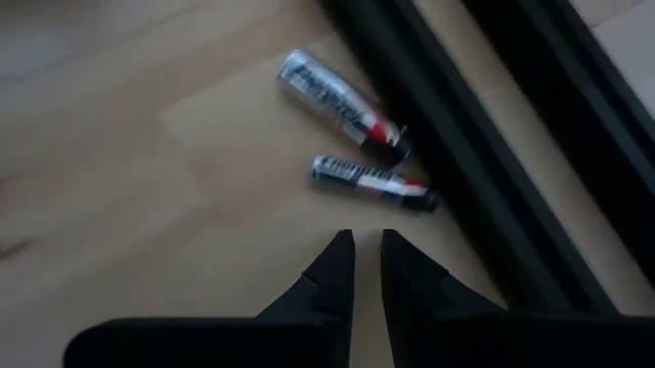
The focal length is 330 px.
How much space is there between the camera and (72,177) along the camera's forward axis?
10.6 centimetres

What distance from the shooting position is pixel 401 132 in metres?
0.11

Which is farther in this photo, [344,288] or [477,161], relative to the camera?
[477,161]

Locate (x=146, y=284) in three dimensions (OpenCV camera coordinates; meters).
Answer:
(-0.057, 0.031, 0.103)

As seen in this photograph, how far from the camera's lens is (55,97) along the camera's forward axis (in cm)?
11.0

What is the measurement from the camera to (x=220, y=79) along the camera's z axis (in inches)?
4.63

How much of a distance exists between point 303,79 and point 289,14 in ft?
0.11

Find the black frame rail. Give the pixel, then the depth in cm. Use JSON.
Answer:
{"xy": [450, 153], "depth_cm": 10.5}

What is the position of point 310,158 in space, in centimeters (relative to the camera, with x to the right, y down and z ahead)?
(-0.7, -0.9, 11.6)

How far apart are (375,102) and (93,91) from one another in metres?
0.10

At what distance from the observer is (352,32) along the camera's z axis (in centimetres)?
11.8

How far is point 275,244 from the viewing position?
0.11 metres

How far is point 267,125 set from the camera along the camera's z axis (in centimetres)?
11.6

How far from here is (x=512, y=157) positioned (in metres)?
0.11

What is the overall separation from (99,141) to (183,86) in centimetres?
3.3
